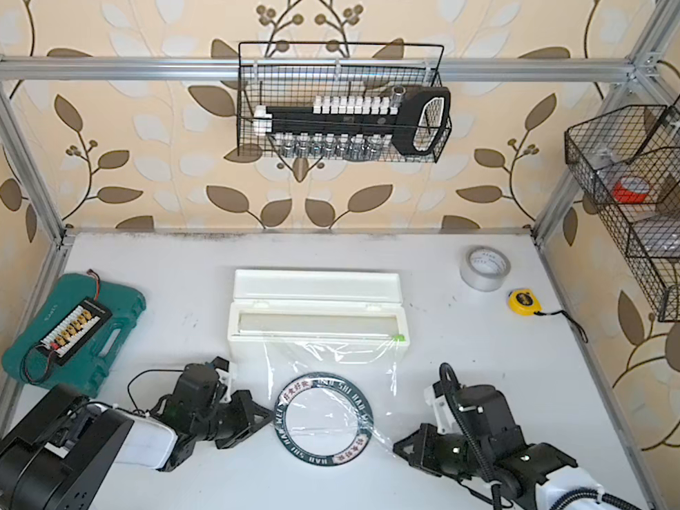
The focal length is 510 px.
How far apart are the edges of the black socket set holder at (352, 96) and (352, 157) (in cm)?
10.4
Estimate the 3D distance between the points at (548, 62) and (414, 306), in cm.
52.3
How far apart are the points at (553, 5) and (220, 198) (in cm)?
73.1
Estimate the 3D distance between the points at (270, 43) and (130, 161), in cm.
40.5
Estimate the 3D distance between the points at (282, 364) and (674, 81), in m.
0.833
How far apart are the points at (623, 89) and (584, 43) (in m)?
0.119
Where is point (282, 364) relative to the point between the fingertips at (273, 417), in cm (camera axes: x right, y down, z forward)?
1.7, -9.2, 2.0
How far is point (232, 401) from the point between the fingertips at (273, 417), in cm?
10.5
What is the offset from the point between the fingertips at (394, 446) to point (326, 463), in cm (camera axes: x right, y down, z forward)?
-11.4, 3.1, 0.9
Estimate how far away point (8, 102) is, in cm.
100.6
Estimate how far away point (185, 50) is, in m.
0.928
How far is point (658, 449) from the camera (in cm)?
90.6
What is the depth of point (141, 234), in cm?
123.3
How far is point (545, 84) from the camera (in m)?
0.966
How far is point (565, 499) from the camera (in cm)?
56.0
